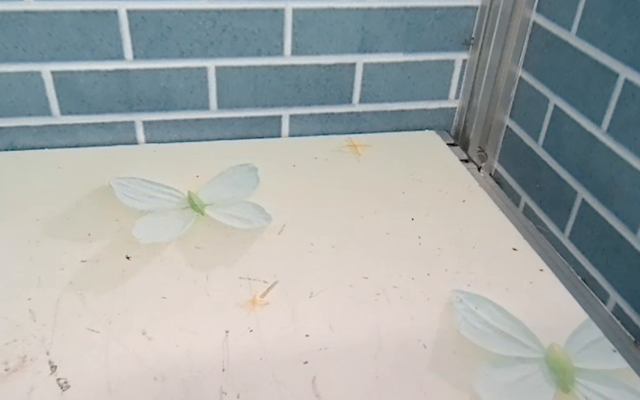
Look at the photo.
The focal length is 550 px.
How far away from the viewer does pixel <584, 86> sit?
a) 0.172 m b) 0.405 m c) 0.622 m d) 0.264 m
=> b
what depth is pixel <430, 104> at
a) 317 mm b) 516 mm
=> b
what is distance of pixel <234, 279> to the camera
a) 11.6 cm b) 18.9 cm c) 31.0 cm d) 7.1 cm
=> c
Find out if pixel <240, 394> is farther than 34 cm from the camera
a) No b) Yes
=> a
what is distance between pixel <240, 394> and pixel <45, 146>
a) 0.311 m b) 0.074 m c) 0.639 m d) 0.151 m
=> a
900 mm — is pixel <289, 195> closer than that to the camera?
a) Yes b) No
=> a
